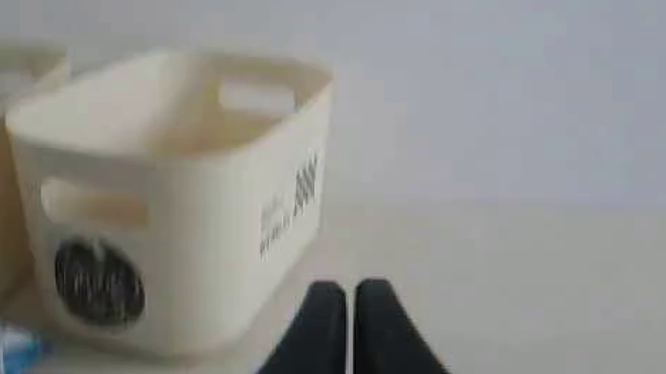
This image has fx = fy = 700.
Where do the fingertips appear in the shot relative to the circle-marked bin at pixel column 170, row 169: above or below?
below
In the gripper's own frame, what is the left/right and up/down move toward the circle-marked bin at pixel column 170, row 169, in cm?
11 centimeters left and 9 centimeters down
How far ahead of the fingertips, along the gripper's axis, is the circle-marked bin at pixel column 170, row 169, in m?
0.28 meters
